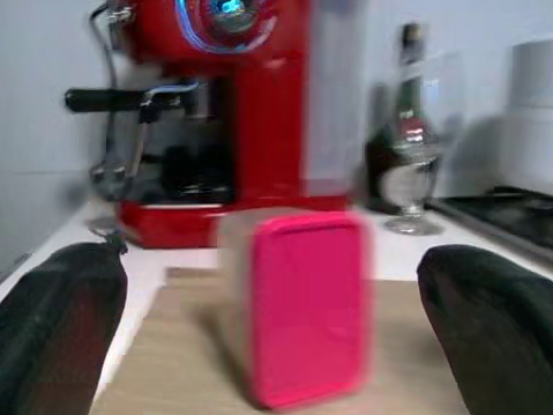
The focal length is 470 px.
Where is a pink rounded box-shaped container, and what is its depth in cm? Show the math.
Position in the image: (296, 315)
Endpoints: (293, 209), (297, 405)
Size in the image = √((297 − 293)² + (405 − 209)²) = 196 px
Real size ≈ 9.3 cm
Depth = focal length × real size ÷ size in the image = 470 × 9.3 ÷ 196 = 22.3 cm
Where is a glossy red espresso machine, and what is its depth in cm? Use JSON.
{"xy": [254, 36], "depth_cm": 42.9}
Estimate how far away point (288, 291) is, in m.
0.212
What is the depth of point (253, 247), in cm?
20.5
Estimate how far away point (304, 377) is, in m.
0.223
